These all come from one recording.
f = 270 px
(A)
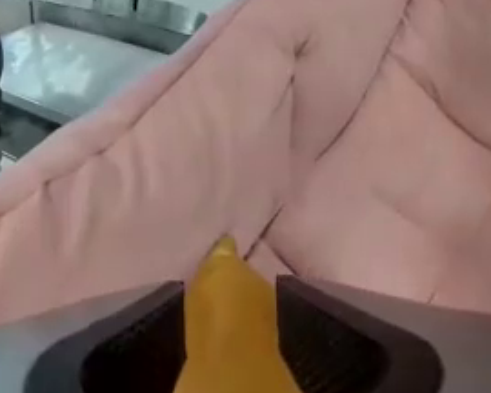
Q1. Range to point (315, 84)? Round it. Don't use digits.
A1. twenty-seven centimetres

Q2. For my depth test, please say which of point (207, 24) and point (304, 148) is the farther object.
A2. point (304, 148)

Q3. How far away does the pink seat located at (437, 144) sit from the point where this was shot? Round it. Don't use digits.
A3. thirty-one centimetres

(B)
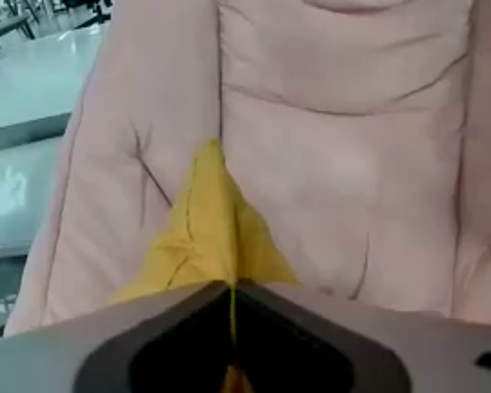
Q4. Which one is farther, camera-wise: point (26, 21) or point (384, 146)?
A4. point (26, 21)

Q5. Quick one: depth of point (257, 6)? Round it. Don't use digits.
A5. twenty-nine centimetres

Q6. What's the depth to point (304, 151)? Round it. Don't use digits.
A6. thirty-seven centimetres

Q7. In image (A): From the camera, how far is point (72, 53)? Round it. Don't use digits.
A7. ninety-six centimetres

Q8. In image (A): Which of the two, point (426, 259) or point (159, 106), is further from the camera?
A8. point (426, 259)

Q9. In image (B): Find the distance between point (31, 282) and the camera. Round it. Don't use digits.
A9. twenty-two centimetres

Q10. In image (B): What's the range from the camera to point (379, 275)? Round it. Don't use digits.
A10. thirty-eight centimetres

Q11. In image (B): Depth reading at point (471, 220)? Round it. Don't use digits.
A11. thirty-two centimetres

